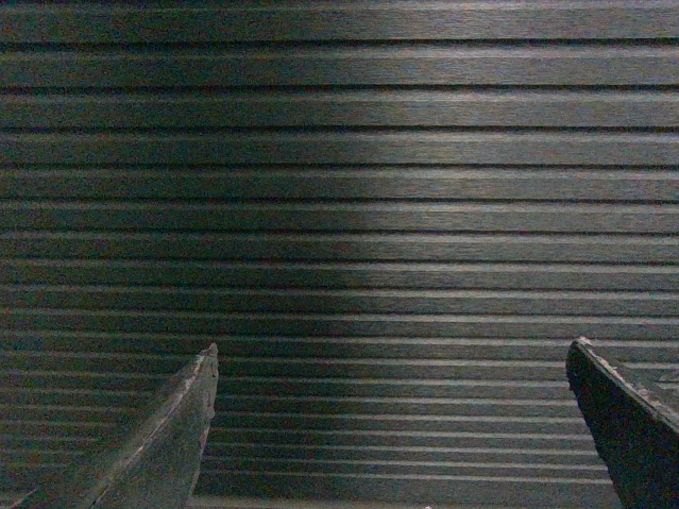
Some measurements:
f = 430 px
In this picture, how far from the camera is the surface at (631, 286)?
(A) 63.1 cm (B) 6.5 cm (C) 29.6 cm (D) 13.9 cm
(C) 29.6 cm

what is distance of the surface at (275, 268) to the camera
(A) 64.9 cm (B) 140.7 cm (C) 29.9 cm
(C) 29.9 cm

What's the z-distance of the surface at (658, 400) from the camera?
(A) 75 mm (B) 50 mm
(A) 75 mm

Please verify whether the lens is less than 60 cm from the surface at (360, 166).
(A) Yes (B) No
(A) Yes

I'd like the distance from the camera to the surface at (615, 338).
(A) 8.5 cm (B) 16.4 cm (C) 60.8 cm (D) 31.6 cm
(D) 31.6 cm

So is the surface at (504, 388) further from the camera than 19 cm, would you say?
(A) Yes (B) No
(A) Yes

